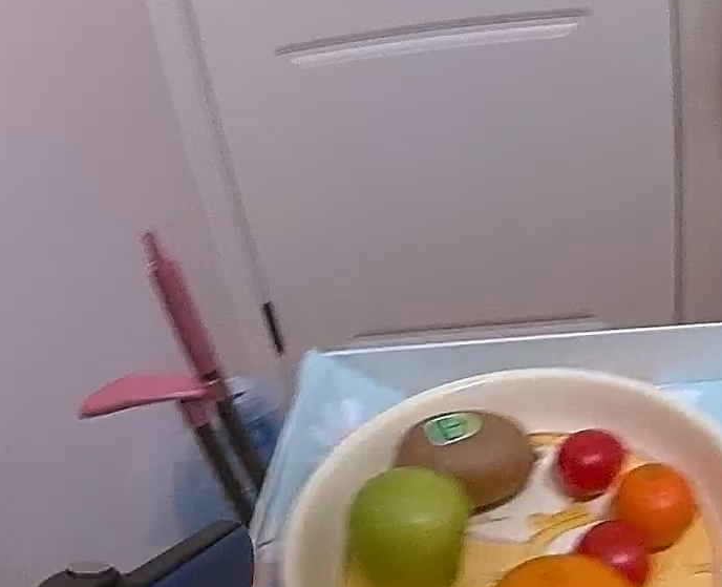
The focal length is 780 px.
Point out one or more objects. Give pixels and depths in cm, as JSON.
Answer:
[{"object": "kiwi", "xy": [465, 457], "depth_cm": 33.4}, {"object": "cream plate", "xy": [712, 452], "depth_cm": 31.3}, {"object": "green apple", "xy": [409, 535], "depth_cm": 29.1}, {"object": "small tangerine", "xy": [654, 504], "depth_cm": 29.4}]

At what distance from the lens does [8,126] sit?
0.861 meters

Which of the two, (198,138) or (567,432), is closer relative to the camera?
(567,432)

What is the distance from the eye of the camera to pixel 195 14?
1.213 metres

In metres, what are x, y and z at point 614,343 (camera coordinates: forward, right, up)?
(0.389, 0.130, -0.026)

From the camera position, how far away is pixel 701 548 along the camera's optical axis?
29.7 centimetres

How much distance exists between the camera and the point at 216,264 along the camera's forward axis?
1426 millimetres

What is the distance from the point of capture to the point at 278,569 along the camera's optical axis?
306mm

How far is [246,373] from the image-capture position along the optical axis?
1531mm

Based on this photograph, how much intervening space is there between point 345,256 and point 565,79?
1.632 ft

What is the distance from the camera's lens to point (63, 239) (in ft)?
3.179

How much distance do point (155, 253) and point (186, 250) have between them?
822mm

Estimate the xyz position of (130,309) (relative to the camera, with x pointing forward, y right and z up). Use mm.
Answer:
(1128, -343, -20)

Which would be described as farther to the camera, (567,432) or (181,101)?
(181,101)

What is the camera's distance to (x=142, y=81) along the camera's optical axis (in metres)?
1.189

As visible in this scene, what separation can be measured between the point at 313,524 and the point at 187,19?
1079 millimetres

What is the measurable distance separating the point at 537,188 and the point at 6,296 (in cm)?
84.5

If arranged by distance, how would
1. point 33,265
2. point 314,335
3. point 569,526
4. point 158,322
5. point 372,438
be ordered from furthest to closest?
point 314,335 > point 158,322 > point 33,265 > point 372,438 > point 569,526
